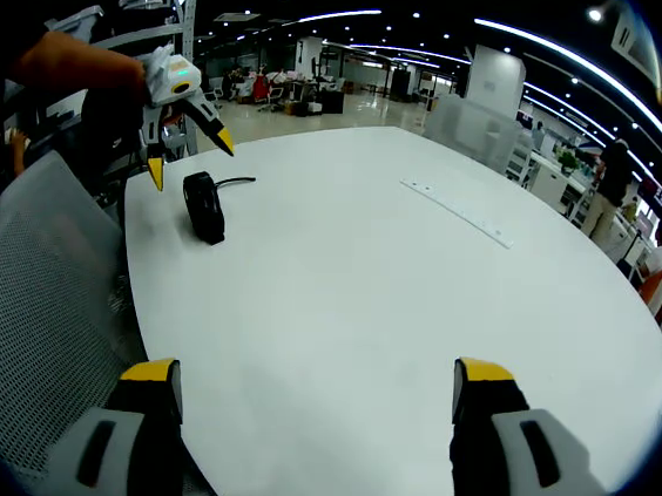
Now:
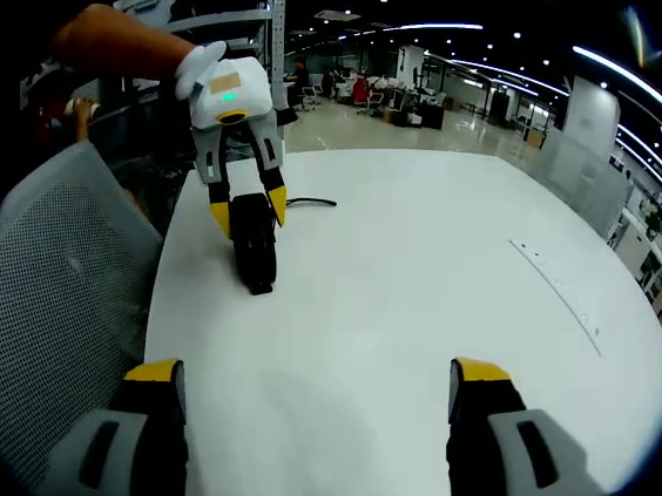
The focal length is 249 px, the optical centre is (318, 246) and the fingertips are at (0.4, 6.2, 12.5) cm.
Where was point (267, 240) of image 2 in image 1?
[216, 204]
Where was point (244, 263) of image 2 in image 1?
[199, 222]
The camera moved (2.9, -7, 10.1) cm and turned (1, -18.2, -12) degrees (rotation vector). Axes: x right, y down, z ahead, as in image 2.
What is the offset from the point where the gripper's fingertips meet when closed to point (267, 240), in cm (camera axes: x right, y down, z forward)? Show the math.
Same point in image 1: (216, 204)
Lens distortion: too large to triangulate
Depth by eye: about 25.4 cm
Right of the camera: about -5.4 cm
Down from the camera: about -0.6 cm
Offset = (right, down, depth) - fingertips = (-5.4, -0.6, 25.4) - (0.4, 6.2, 12.5) = (-5.8, -6.8, 12.9) cm
Between the fingers? no
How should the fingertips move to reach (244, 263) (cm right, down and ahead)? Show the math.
Same point in image 1: (199, 222)
Lens distortion: too large to triangulate
Depth by eye: about 26.0 cm
Right of the camera: about -8.0 cm
Down from the camera: about 1.8 cm
Offset = (right, down, depth) - fingertips = (-8.0, 1.8, 26.0) - (0.4, 6.2, 12.5) = (-8.4, -4.4, 13.5) cm
Between the fingers? no
